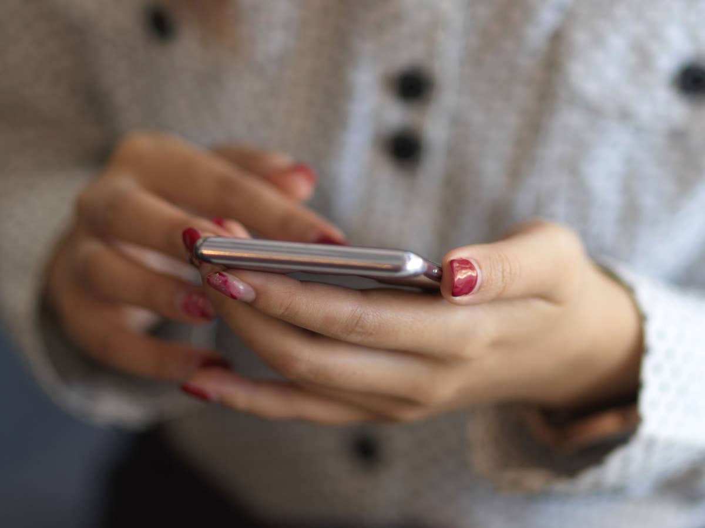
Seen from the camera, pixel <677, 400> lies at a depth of 36.0 cm.
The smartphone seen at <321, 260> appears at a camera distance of 24.6 cm.
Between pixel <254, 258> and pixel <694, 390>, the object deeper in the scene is pixel <694, 390>.
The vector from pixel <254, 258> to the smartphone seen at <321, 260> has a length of 2.3 cm.
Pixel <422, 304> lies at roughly 29.0 cm from the camera.
